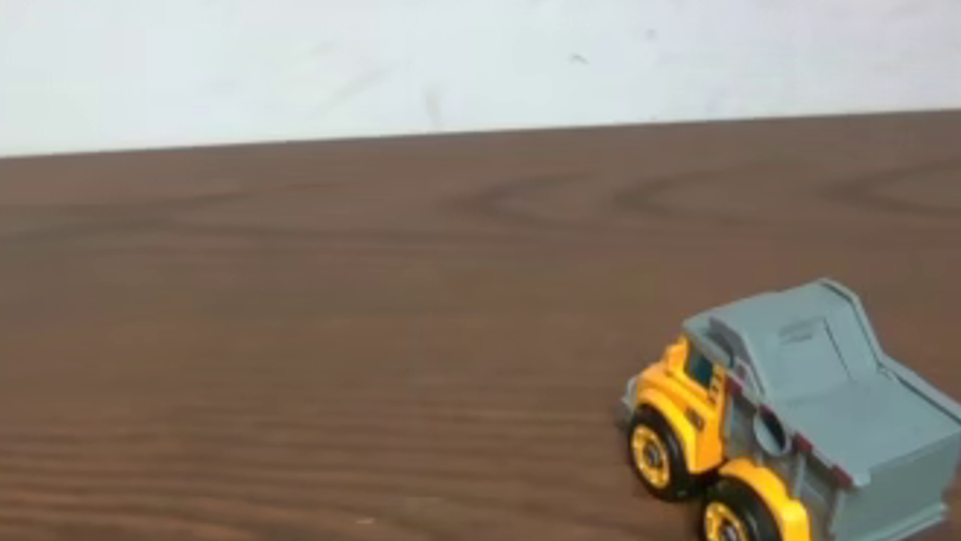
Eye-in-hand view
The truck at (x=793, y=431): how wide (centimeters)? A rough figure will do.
9 cm
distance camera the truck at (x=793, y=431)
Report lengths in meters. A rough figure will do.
0.27 m
